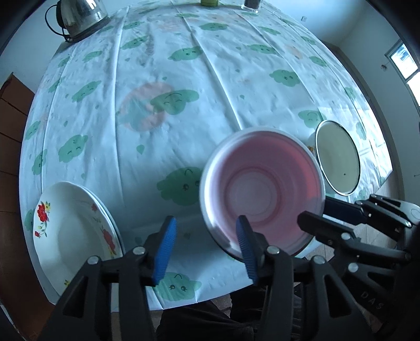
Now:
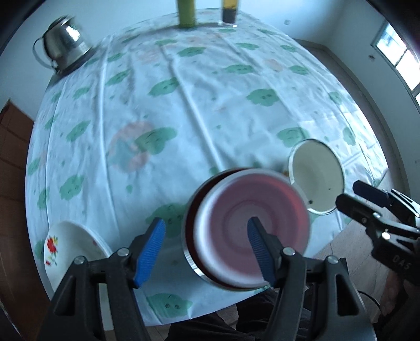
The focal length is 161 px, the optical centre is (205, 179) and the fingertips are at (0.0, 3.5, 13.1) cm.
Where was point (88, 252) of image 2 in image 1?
[84, 219]
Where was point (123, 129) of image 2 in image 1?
[139, 89]
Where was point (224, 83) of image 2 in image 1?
[247, 58]
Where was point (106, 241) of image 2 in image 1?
[106, 206]
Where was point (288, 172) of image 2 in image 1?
[313, 147]
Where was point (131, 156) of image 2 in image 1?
[146, 115]
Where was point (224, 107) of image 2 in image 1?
[248, 79]
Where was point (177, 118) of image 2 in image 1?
[200, 83]
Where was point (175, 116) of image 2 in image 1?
[197, 80]
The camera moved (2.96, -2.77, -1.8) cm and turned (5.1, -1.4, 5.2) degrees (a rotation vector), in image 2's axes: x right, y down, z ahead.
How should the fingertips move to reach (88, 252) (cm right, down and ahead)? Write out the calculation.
Match in image 1: (84, 219)
Lens distortion: too large to triangulate
Estimated depth ~ 17.4 cm
Right of the camera ~ -17.6 cm
Down from the camera ~ 10.9 cm
From the fingertips = (right, down, depth) - fingertips = (-17.6, 10.9, 17.4) - (0.0, 3.5, 13.1) = (-17.6, 7.4, 4.3) cm
Is that point where the fingertips would close? no
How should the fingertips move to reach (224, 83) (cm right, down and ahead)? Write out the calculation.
Match in image 1: (247, 58)
Lens distortion: too large to triangulate
Estimated depth ~ 26.7 cm
Right of the camera ~ 3.5 cm
Down from the camera ~ -18.5 cm
From the fingertips = (right, down, depth) - fingertips = (3.5, -18.5, 26.7) - (0.0, 3.5, 13.1) = (3.5, -22.0, 13.6) cm
Is that point where the fingertips would close? no
